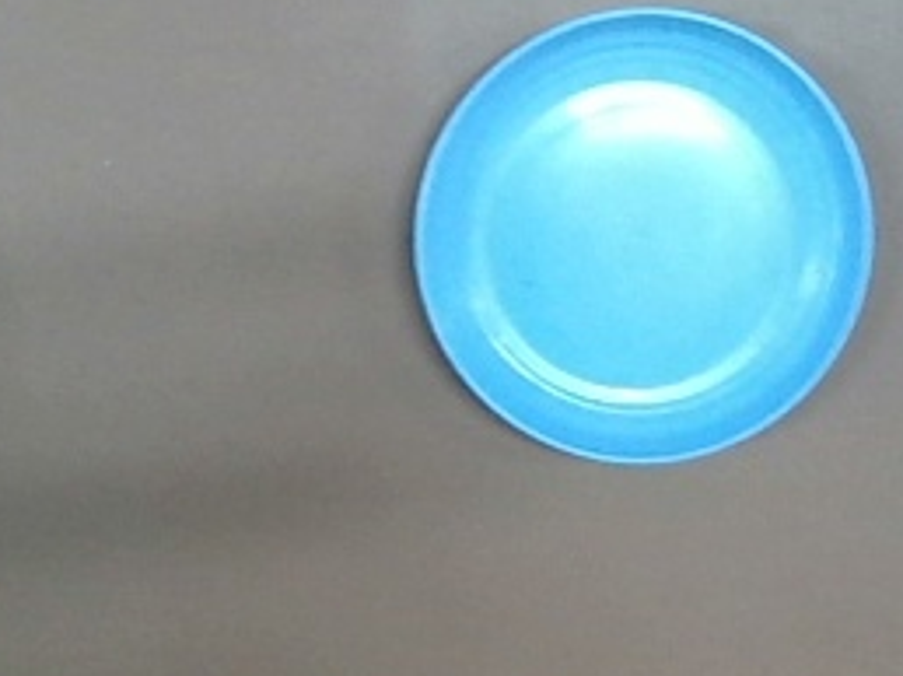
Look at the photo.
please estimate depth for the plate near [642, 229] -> 59.8 centimetres
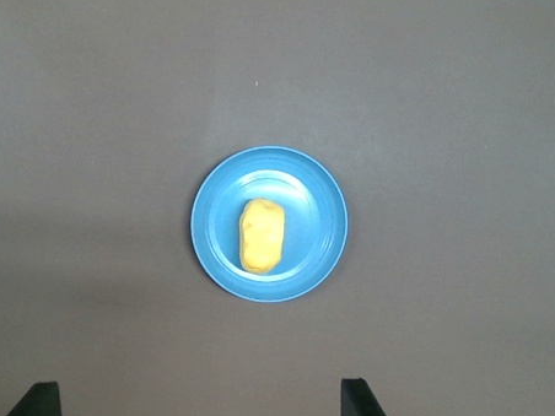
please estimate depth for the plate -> 60.7 centimetres
